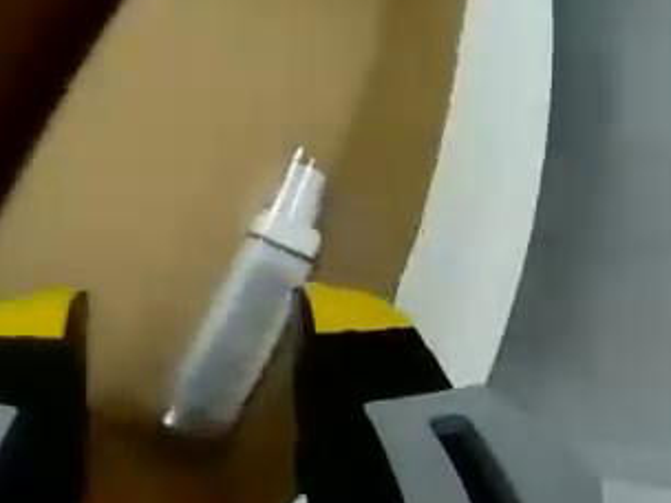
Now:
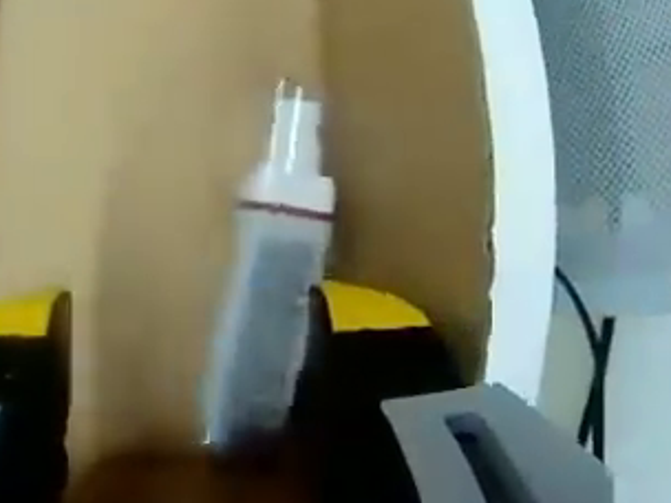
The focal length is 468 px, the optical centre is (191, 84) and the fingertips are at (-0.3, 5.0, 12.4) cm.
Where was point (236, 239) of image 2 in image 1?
[233, 260]
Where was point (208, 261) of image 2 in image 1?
[206, 272]
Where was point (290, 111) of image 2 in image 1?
[301, 174]
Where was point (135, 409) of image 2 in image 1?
[108, 373]
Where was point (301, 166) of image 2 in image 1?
[299, 218]
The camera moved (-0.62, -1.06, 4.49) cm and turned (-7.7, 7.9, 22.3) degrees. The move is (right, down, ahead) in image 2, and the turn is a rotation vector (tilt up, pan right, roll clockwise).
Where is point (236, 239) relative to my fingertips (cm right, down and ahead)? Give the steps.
In image 1: (233, 260)
Lens distortion: small
Corrected for the turn = (233, 260) rotated by (7.7, -7.9, -22.3) degrees = (218, 176)
Disparity in y = 176 − 239 = -63 px
Pixels from centre = 176 − 84 = 92 px
Depth = (focal length × move down − pixels from centre × move ahead) ÷ disparity = (468 × (-1.06) − 92 × 4.49) ÷ (-63) = (-496.08 − 413.08) ÷ (-63) = -909.16 ÷ (-63) = 14.4 cm
Right of the camera ≈ 1.4 cm
Down from the camera ≈ 5.0 cm
From the fingertips = (right, down, depth) − fingertips = (1.4, 5.0, 14.4) − (-0.3, 5.0, 12.4) = (1.7, 0.0, 2.0) cm
Between the fingers? no
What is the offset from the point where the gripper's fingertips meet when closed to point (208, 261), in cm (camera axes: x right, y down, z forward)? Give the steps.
In image 1: (206, 272)
Lens distortion: small
Corrected for the turn = (206, 272) rotated by (7.7, -7.9, -22.3) degrees = (199, 197)
Disparity in y = 197 − 261 = -64 px
Pixels from centre = 197 − 84 = 113 px
Depth = (focal length × move down − pixels from centre × move ahead) ÷ disparity = (468 × (-1.06) − 113 × 4.49) ÷ (-64) = (-496.08 − 507.37) ÷ (-64) = -1003.45 ÷ (-64) = 15.7 cm
Right of the camera ≈ 0.6 cm
Down from the camera ≈ 6.2 cm
From the fingertips = (right, down, depth) − fingertips = (0.6, 6.2, 15.7) − (-0.3, 5.0, 12.4) = (0.9, 1.2, 3.3) cm
Between the fingers? no
